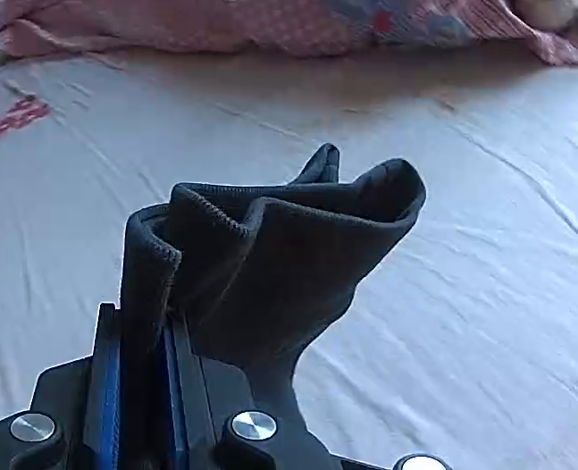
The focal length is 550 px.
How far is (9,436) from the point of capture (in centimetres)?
7.0

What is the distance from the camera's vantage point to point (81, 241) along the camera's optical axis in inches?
16.89

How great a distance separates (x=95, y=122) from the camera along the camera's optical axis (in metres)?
0.597

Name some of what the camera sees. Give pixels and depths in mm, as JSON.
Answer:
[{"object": "ribbed cuff", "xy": [282, 249], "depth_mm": 128}]

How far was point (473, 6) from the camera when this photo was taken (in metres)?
0.483

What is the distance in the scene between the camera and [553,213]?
35.5 cm

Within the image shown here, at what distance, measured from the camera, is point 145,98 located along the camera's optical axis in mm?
613

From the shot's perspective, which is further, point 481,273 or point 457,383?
point 481,273

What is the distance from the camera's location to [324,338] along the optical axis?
1.055 ft

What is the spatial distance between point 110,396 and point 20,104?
733 mm

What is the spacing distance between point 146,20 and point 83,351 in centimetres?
55.2

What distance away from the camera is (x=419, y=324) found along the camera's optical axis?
31.5 cm

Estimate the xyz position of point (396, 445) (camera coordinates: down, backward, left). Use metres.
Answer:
(0.105, -0.264, -0.059)

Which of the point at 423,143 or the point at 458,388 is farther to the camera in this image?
the point at 423,143

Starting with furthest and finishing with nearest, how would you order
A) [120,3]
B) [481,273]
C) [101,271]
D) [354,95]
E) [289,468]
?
[120,3] > [354,95] > [101,271] > [481,273] > [289,468]

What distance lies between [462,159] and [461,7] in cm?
17.0

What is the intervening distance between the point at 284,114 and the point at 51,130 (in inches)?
11.58

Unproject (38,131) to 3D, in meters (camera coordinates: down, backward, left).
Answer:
(-0.125, -0.611, 0.300)
